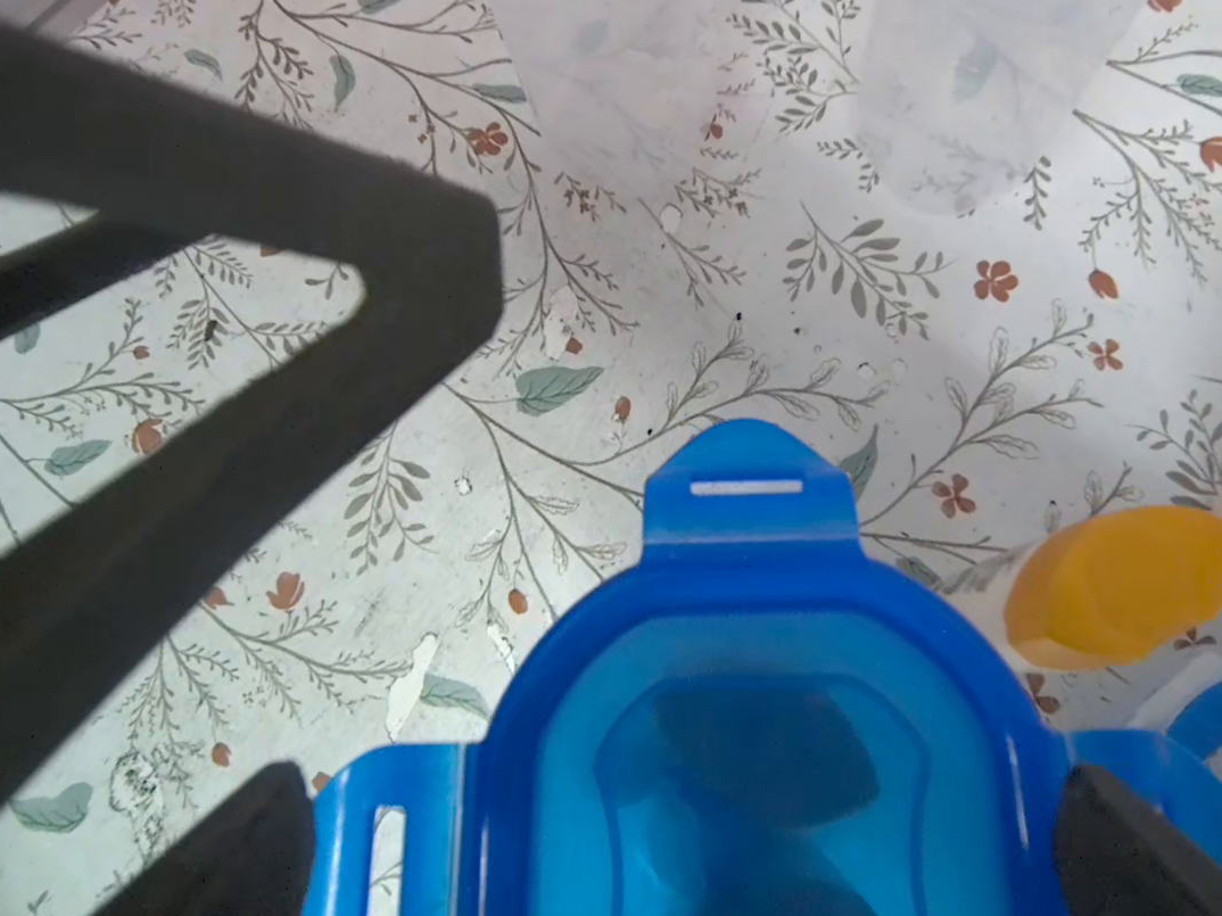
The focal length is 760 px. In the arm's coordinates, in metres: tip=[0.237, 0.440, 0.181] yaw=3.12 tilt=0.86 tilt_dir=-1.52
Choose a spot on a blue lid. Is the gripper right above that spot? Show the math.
Blue lid: at (706, 888)
Where the gripper would land: (694, 807)
Offset right in the image ≈ 0.001 m
Offset up in the image ≈ -0.009 m
Image right, in the arm's axes = (cos(yaw), sin(yaw)) = (cos(3.12), sin(3.12)) = (-1.000, 0.022)
Image up, in the arm's axes = (-sin(yaw), cos(yaw)) = (-0.022, -1.000)
Move = offset right * image right + offset up * image up = 0.001 * (-1.000, 0.022) + (-0.009) * (-0.022, -1.000) = (-0.001, 0.009) m
Goal = tip + move = (0.237, 0.440) + (-0.001, 0.009) = (0.236, 0.449) m
Distance to move = sqrt((-0.001)^2 + 0.009^2) = 0.009 m
Lined up (within 0.02 m)? 0.009 < 0.02, so yes
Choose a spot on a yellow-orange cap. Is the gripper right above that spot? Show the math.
Yellow-orange cap: at (1130, 575)
Where the gripper would land: (694, 807)
Offset right in the image ≈ 0.077 m
Offset up in the image ≈ 0.034 m
Image right, in the arm's axes = (cos(yaw), sin(yaw)) = (cos(3.12), sin(3.12)) = (-1.000, 0.022)
Image up, in the arm's axes = (-sin(yaw), cos(yaw)) = (-0.022, -1.000)
Move = offset right * image right + offset up * image up = 0.077 * (-1.000, 0.022) + 0.034 * (-0.022, -1.000) = (-0.078, -0.032) m
Goal = tip + move = (0.237, 0.440) + (-0.078, -0.032) = (0.159, 0.408) m
Distance to move = sqrt((-0.078)^2 + (-0.032)^2) = 0.084 m
Lined up (within 0.02 m)? 0.084 >= 0.02, so no
